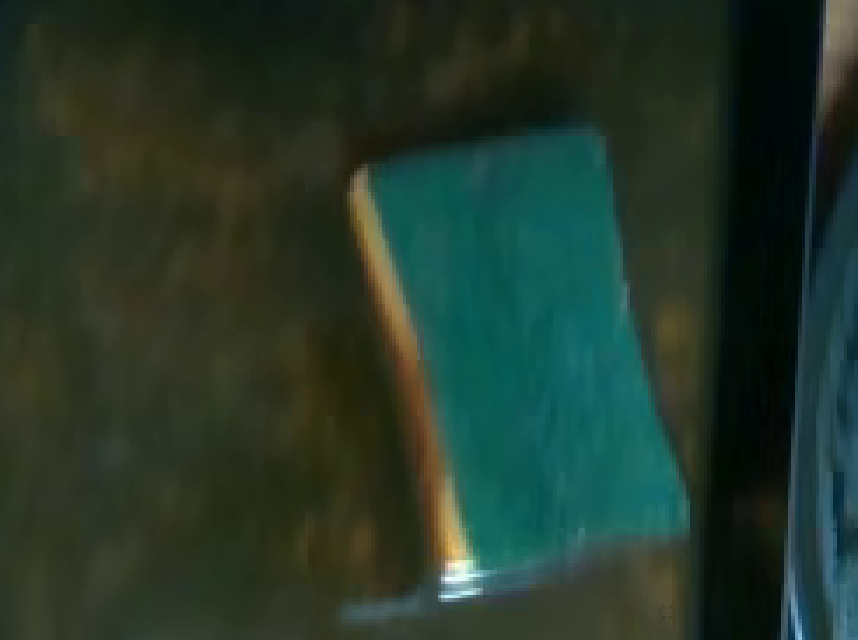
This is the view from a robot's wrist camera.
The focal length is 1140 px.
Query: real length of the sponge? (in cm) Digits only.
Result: 8.9
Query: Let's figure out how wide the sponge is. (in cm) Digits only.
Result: 5.0
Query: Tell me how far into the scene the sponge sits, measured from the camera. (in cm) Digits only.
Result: 23.9
